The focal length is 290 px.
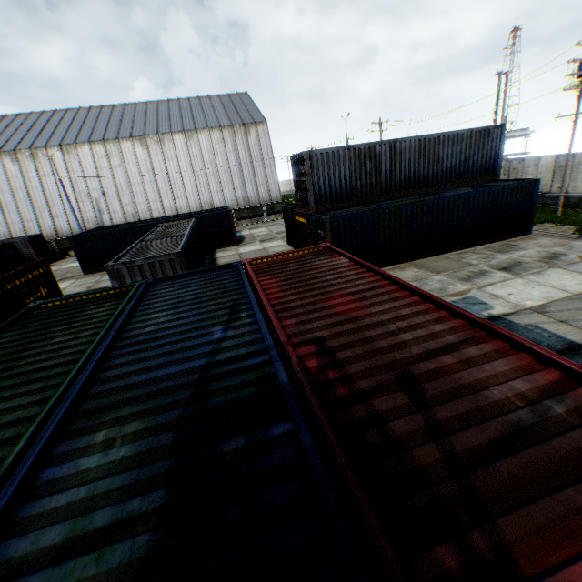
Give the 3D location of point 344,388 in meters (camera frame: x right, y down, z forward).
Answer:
(0.56, 1.03, 3.07)

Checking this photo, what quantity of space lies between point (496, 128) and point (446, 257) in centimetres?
867

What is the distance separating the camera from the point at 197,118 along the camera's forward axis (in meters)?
36.8

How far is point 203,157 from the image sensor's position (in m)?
35.0

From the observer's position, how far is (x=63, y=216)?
32531 mm

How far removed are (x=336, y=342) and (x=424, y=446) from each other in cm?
172

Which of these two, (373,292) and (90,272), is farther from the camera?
(90,272)

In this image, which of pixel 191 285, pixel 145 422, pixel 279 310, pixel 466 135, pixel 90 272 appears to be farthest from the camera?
pixel 90 272

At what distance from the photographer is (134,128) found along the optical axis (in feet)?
114

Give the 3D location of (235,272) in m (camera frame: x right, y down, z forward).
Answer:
(-1.46, -0.49, 7.59)

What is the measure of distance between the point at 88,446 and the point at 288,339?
2481 mm

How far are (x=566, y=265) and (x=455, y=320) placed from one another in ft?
39.9

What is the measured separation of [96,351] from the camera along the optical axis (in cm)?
457

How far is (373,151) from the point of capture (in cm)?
1530

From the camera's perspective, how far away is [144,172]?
33781mm

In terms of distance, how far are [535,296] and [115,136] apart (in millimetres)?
40701

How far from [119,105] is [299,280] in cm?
4919

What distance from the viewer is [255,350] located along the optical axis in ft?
13.1

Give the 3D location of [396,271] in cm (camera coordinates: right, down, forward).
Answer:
(509, -95, 1411)

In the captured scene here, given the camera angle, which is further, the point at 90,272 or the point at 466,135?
the point at 90,272

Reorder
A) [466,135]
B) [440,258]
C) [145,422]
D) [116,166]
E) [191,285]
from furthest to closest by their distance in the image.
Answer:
[116,166]
[466,135]
[440,258]
[191,285]
[145,422]

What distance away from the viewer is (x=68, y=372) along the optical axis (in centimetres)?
420

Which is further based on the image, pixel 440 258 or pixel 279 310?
pixel 440 258
